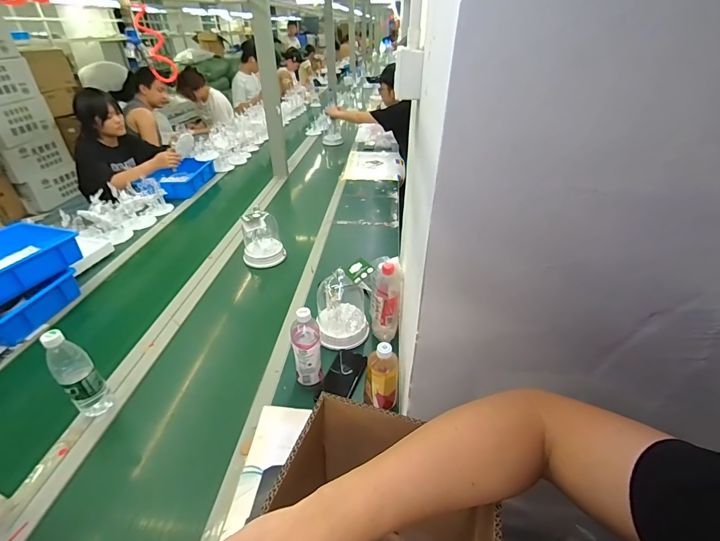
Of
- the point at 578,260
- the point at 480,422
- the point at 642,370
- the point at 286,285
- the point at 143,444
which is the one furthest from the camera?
the point at 286,285

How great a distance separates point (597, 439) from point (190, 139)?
208.1cm

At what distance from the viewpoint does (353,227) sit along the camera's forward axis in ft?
5.021

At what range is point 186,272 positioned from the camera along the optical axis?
1417mm

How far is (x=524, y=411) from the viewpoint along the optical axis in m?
0.335

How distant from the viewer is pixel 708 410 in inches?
24.76

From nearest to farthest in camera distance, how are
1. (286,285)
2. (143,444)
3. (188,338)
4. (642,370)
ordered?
(642,370) → (143,444) → (188,338) → (286,285)

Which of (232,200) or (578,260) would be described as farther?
(232,200)

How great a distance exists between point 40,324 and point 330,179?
5.118ft

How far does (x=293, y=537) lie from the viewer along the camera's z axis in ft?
0.893

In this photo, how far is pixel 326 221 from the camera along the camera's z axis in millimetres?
1593

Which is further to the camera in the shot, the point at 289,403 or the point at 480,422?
the point at 289,403

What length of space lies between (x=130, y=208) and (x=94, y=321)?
71.7 centimetres

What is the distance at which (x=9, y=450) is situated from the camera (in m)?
0.801

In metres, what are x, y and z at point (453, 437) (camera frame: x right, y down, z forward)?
(0.085, 0.152, 0.322)

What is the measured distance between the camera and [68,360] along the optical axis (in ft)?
2.359

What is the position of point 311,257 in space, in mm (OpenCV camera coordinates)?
(-180, -47, 1318)

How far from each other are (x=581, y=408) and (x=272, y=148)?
6.381 ft

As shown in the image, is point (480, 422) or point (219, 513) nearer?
point (480, 422)

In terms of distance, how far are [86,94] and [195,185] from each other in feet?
2.124

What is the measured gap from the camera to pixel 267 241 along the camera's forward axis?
1317 mm

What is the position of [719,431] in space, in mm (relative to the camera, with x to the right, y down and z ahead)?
(639, 286, 630)

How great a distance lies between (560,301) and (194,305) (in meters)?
1.023
